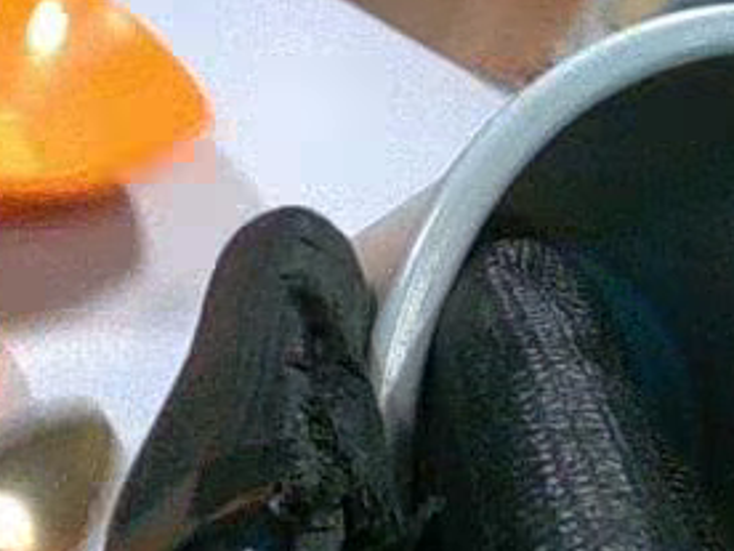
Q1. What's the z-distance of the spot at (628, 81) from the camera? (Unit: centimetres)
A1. Depth: 8.1cm.

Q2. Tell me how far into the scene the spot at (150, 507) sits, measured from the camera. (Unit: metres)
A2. Somewhere near 0.063m.

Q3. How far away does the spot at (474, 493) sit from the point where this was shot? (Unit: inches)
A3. Roughly 2.5in from the viewpoint.

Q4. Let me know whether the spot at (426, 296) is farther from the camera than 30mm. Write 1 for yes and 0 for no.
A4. 1

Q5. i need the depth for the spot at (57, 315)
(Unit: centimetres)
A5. About 36.2cm.

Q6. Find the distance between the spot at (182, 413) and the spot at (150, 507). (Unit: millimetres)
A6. It comes to 6mm.

